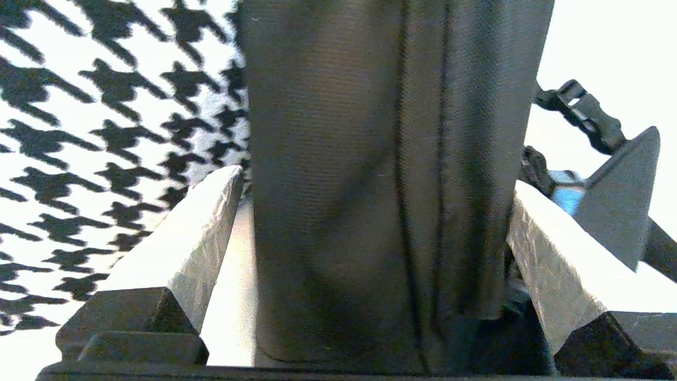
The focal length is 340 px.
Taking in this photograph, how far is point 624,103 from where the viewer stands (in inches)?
13.55

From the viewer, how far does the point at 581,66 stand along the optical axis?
13.38 inches
